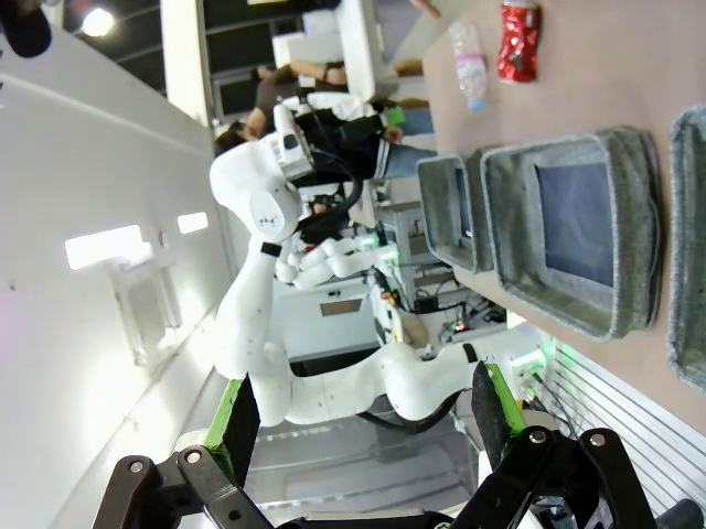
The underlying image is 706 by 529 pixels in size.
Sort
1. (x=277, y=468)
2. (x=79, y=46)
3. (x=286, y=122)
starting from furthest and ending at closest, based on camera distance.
(x=277, y=468) > (x=79, y=46) > (x=286, y=122)

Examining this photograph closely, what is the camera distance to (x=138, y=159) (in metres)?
3.091

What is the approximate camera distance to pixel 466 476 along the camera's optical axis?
3.445 metres

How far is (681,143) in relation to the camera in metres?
0.232

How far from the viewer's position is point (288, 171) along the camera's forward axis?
0.647 m

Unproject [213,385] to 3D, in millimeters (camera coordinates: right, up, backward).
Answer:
(-1380, -1115, -3814)

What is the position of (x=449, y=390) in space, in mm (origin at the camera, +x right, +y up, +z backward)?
(223, -263, -871)

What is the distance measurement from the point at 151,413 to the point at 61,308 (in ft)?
3.334

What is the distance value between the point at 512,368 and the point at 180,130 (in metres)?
4.525

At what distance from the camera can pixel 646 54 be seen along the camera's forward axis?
28.6 centimetres

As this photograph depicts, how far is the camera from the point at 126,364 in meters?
2.341

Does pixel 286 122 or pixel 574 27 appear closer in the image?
pixel 574 27

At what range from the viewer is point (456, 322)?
268.8 cm

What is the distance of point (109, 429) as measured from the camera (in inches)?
76.77

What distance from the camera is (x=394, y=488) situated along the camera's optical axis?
11.171 ft

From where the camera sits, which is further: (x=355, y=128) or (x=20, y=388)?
(x=20, y=388)

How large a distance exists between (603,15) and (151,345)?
3.133m

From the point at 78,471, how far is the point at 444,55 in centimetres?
230.5

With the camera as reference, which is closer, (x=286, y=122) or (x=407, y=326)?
(x=286, y=122)

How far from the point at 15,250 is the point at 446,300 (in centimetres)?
245.1

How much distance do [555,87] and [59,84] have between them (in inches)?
107.79

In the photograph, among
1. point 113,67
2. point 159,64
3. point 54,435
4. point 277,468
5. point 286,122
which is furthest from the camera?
point 159,64

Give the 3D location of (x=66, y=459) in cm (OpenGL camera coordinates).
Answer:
(-140.1, -91.2, -148.9)
